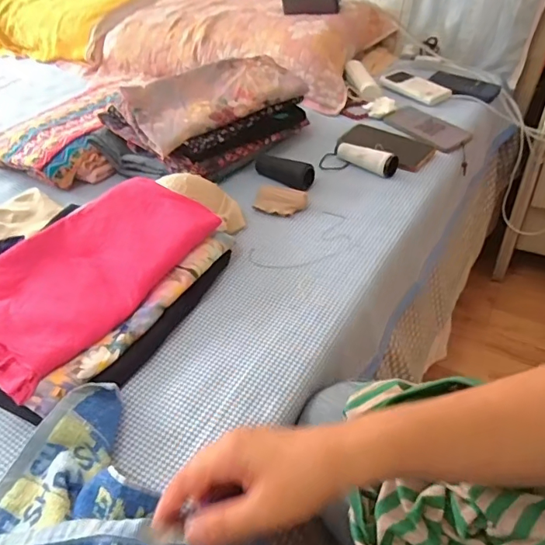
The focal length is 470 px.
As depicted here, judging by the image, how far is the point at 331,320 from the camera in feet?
1.863

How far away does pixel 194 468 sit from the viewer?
0.311 metres

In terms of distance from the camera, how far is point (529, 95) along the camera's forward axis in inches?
44.15

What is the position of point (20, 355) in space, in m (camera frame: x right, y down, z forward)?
(-0.254, 0.083, 0.472)

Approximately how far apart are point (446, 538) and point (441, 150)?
2.199 ft

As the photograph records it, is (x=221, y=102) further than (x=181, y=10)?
No

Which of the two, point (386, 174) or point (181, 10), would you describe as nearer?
point (386, 174)

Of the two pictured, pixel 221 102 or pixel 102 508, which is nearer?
pixel 102 508

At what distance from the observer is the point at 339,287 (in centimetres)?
60.7

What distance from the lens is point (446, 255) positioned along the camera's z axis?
0.884 metres

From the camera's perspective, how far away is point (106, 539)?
32.9 centimetres

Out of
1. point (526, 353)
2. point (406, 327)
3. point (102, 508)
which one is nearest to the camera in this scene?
point (102, 508)

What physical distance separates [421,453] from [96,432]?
29.2cm

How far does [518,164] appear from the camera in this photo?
110.4cm

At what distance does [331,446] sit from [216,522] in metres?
0.086

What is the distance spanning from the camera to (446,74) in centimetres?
103.4

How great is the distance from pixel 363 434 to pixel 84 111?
2.760ft

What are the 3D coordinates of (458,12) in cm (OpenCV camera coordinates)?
(41.8, -58.6, 105.5)

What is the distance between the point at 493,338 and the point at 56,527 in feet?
3.446

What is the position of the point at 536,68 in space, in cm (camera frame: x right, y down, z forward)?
(60.9, -46.9, 108.0)

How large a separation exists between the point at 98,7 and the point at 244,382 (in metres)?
1.203

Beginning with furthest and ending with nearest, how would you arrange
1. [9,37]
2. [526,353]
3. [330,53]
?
1. [9,37]
2. [526,353]
3. [330,53]

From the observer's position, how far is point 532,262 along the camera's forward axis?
4.026 feet
